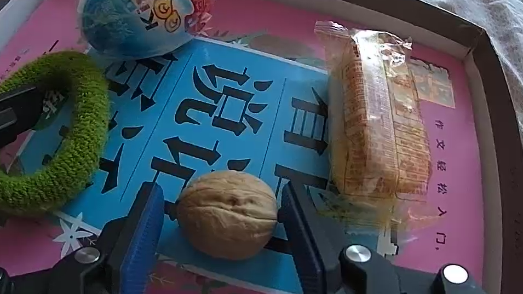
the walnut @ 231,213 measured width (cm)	3.4
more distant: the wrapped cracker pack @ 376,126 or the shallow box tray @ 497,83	shallow box tray
